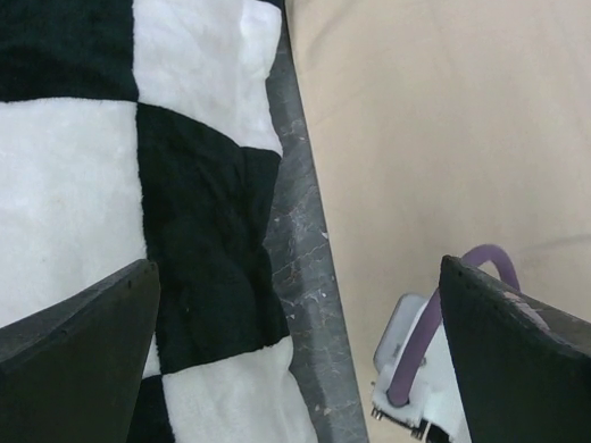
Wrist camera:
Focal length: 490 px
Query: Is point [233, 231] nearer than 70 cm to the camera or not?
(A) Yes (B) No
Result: (A) Yes
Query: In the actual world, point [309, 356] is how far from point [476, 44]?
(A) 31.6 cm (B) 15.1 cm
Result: (A) 31.6 cm
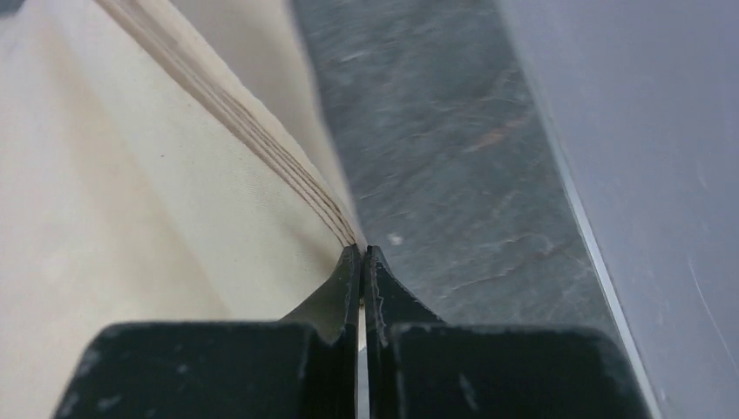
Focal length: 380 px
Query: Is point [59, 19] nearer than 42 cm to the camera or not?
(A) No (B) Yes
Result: (B) Yes
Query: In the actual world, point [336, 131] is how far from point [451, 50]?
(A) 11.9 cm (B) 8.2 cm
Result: (A) 11.9 cm
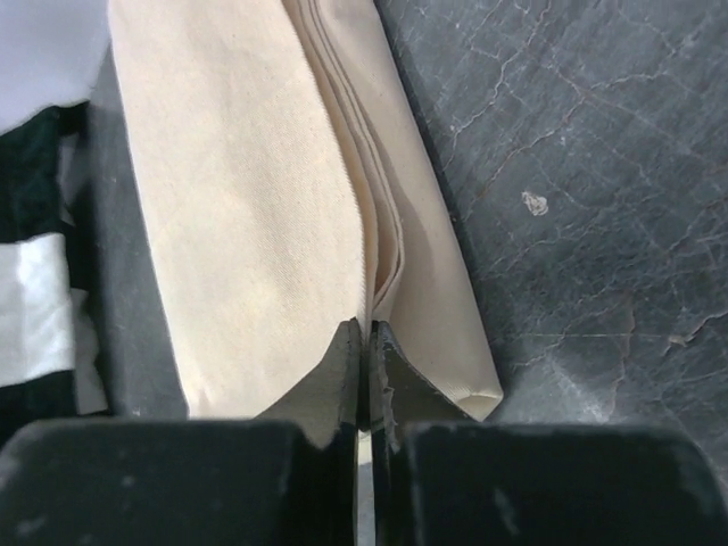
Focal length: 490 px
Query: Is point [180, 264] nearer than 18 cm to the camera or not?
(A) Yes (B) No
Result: (B) No
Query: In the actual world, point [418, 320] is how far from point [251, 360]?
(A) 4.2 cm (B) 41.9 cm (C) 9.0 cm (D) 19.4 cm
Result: (C) 9.0 cm
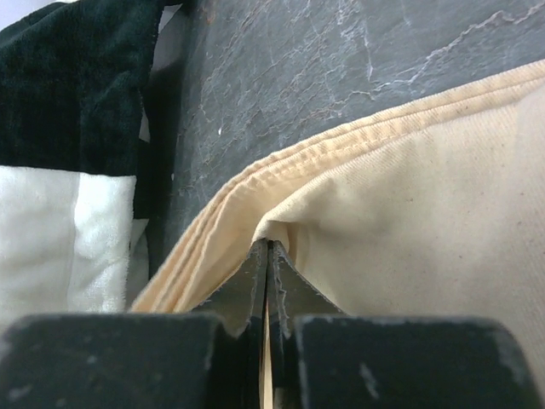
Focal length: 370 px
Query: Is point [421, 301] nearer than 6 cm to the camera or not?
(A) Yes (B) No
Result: (B) No
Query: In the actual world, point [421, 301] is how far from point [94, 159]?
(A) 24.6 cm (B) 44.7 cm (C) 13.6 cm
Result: (A) 24.6 cm
